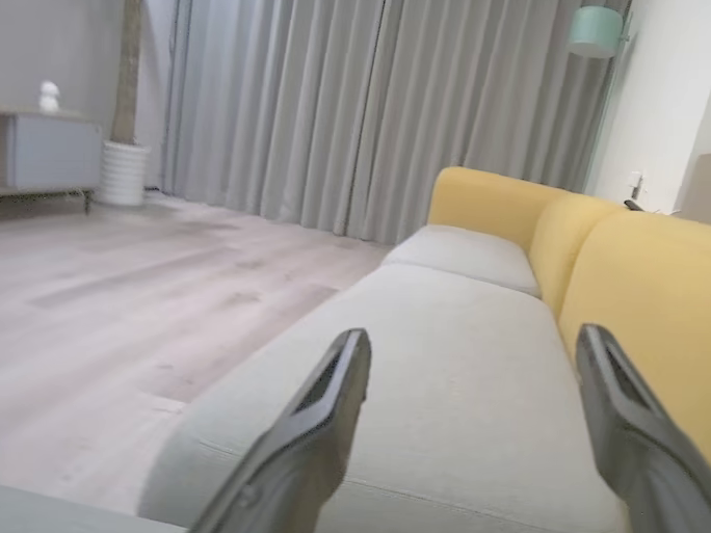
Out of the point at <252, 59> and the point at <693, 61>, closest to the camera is the point at <693, 61>.
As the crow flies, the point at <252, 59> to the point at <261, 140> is 0.5 m.
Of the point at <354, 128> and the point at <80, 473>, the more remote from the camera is the point at <354, 128>.
